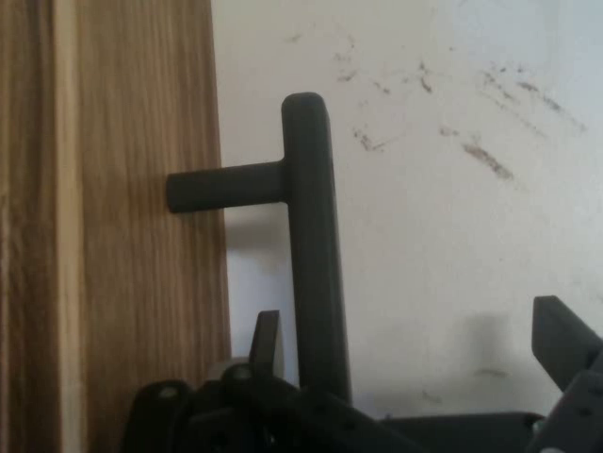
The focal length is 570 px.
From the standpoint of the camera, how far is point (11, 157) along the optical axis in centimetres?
12.3

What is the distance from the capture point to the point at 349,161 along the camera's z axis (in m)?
0.24

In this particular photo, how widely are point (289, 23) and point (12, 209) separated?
169mm

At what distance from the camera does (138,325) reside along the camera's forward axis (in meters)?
0.16

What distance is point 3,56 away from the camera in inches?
4.85

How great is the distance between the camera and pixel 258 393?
0.12m

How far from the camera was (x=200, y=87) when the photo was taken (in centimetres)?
23.4

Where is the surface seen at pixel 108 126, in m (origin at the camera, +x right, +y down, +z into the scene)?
(-0.052, -0.027, 0.155)

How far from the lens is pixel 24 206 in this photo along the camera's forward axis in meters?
0.12

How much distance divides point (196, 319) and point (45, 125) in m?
0.10

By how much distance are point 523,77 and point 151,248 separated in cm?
16.4

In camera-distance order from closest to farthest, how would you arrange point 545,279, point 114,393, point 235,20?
point 114,393 < point 545,279 < point 235,20

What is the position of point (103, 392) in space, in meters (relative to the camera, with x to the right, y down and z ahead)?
(-0.049, 0.041, 0.140)

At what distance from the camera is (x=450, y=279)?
230mm

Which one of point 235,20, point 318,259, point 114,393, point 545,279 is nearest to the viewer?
point 114,393

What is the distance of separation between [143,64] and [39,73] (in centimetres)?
5.3

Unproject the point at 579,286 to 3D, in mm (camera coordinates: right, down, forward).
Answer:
(107, 23, 221)

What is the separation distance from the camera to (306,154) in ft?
0.56

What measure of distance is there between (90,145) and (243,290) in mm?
114

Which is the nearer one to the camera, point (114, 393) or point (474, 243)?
point (114, 393)

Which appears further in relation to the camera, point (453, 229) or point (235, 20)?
point (235, 20)

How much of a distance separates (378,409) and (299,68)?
14.8cm

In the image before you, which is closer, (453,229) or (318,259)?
(318,259)
